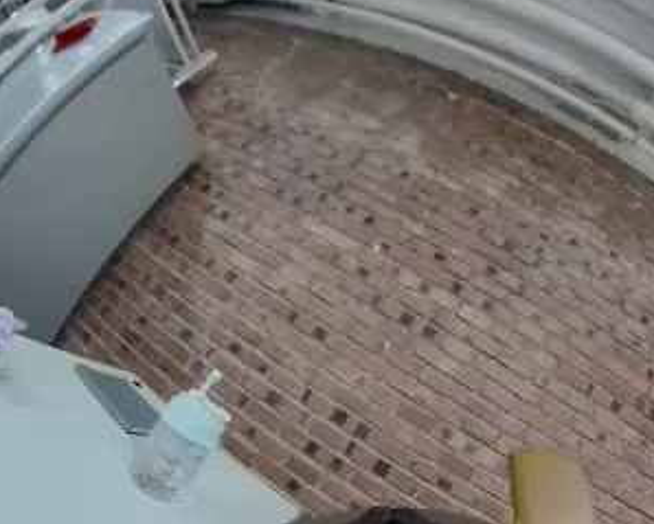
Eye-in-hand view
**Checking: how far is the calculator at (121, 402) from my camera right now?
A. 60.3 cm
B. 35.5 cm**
A. 60.3 cm

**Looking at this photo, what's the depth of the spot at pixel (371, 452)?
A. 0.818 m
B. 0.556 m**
A. 0.818 m

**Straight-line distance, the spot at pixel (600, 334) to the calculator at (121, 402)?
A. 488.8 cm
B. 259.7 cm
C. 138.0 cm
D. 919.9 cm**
C. 138.0 cm

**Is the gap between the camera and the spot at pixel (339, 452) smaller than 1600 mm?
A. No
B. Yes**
B. Yes

